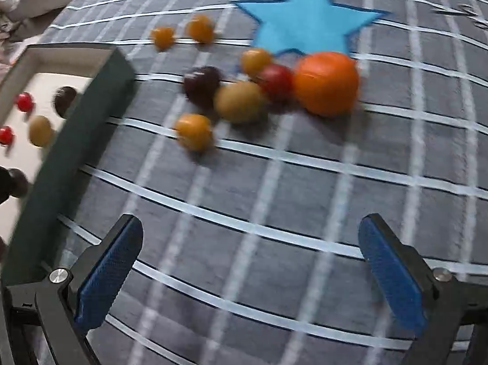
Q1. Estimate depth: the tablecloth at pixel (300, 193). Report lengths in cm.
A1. 14.1cm

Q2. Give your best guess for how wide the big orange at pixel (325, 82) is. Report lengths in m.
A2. 0.037m

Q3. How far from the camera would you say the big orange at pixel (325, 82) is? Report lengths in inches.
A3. 5.4in

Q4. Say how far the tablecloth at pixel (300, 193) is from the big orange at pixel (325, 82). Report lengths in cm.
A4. 6.0cm

